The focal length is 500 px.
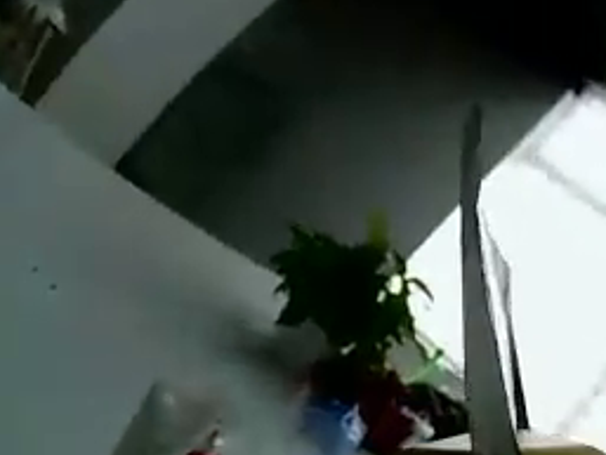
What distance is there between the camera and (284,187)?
2.96m

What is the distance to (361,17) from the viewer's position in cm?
321.4

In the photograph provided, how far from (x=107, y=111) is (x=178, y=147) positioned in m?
0.77

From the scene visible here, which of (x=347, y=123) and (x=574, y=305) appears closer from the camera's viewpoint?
(x=574, y=305)

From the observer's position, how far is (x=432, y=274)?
2.43 m

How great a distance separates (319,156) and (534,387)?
1741 millimetres

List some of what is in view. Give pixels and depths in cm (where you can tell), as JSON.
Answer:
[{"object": "potted green plant", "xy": [354, 295], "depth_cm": 103.8}, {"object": "thin flat card", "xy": [477, 326]}]

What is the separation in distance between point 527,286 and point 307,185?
1354 mm

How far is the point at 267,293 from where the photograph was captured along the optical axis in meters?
1.50

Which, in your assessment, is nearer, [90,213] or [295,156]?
[90,213]

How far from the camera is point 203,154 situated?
10.867 ft

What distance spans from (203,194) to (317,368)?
2238 millimetres

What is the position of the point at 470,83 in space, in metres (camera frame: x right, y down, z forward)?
(0.930, -0.836, 2.672)

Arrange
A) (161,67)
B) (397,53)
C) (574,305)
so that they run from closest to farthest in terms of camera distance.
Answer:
1. (574,305)
2. (161,67)
3. (397,53)

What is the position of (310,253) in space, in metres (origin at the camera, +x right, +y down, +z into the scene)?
(0.015, 0.056, 1.094)

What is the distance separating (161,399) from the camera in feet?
0.91

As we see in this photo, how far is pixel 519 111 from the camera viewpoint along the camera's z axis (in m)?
2.49

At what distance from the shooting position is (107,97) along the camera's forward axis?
2650 mm
